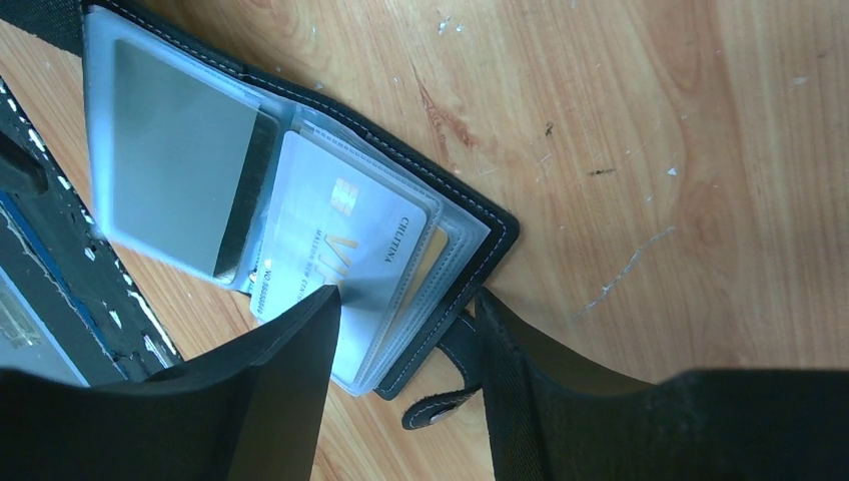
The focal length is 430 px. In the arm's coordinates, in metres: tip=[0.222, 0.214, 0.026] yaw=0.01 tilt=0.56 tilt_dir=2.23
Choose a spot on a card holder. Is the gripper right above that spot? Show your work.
Card holder: at (257, 187)
Spot straight below the gripper: (403, 294)
Offset right in the image ≈ -0.055 m
Offset up in the image ≈ 0.033 m
Image right, in the arm's axes = (cos(yaw), sin(yaw)) = (cos(0.01), sin(0.01)) = (1.000, 0.010)
Image up, in the arm's axes = (-sin(yaw), cos(yaw)) = (-0.010, 1.000)
Move = offset right · image right + offset up · image up = -0.055 · (1.000, 0.010) + 0.033 · (-0.010, 1.000) = (-0.055, 0.032) m
Goal = tip + move = (0.222, 0.214) + (-0.055, 0.032) = (0.167, 0.246) m
Length of the move = √((-0.055)² + 0.032²) = 0.064 m
Lined up (within 0.02 m)? 0.064 ≥ 0.02, so no
